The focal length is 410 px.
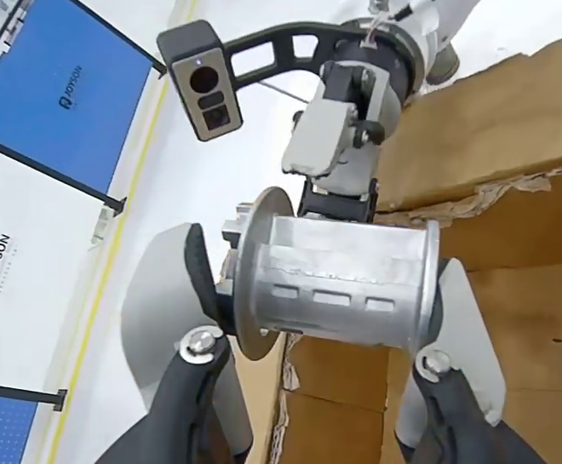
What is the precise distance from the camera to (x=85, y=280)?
3107mm

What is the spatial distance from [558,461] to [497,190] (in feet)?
0.716

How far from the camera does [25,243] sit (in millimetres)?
2685

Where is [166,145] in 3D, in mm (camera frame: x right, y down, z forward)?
(-864, -654, 3227)

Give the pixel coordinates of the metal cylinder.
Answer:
[338,283]

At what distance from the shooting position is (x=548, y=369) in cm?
31.2

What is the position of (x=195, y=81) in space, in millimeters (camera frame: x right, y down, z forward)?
(-51, -90, 256)

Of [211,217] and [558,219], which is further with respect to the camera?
[211,217]

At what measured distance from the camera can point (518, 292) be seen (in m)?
0.358

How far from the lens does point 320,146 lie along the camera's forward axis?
212 millimetres

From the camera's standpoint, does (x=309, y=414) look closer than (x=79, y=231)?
Yes

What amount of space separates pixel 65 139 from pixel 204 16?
5.476ft

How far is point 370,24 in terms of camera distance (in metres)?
0.257

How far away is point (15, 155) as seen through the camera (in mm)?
2781

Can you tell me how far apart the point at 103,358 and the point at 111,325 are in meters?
0.206

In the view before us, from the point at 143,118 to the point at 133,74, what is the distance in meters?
0.385

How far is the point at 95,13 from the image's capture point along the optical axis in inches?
135.77

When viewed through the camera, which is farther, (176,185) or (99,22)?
(99,22)
